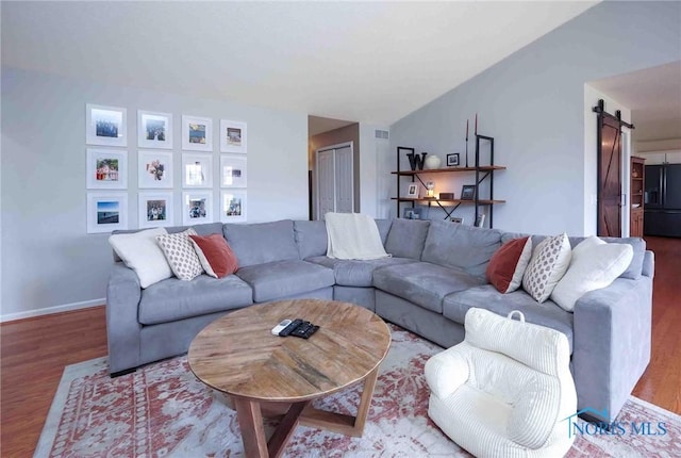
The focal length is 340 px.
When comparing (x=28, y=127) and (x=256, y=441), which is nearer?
(x=256, y=441)

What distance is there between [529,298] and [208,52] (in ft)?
11.2

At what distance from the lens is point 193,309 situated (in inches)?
91.7

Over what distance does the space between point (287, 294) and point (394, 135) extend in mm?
3964

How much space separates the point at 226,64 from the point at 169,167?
1.31 m

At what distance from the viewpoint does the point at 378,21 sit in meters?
3.21

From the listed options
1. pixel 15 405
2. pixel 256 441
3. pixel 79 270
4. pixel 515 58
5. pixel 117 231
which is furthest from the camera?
pixel 515 58

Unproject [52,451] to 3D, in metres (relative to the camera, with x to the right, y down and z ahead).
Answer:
(-1.27, 0.98, 1.50)

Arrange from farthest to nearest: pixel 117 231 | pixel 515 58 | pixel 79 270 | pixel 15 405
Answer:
pixel 515 58 > pixel 79 270 > pixel 117 231 > pixel 15 405

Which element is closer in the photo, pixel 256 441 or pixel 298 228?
pixel 256 441

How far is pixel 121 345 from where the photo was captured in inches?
83.1

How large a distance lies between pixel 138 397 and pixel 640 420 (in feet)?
8.53

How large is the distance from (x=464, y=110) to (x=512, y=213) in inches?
62.7

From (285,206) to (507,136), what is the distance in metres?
3.05

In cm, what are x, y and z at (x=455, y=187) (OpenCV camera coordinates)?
(169, -60, 496)

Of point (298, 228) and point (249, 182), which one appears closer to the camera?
point (298, 228)

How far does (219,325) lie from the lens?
5.81ft

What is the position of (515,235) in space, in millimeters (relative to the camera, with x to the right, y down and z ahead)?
(1402, 55, 2719)

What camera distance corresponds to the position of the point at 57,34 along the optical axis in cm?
272

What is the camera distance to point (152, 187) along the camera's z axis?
3.74 m

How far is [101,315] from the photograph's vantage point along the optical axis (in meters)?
3.27

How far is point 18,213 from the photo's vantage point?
3.13m

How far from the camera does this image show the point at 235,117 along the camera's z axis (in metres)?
4.27
